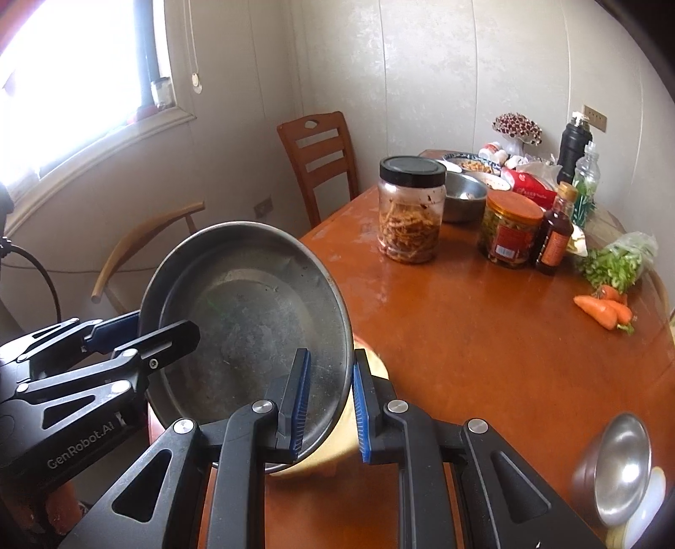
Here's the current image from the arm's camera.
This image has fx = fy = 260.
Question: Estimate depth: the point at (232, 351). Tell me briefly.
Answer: About 14.4 centimeters.

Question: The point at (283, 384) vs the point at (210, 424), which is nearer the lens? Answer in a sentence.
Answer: Pretty sure it's the point at (210, 424).

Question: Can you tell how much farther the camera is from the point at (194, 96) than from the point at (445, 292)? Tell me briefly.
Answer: 33.4 centimeters, approximately.

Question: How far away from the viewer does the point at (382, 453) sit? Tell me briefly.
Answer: Roughly 6.4 centimeters.

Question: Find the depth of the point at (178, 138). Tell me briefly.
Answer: 69.3 centimeters.

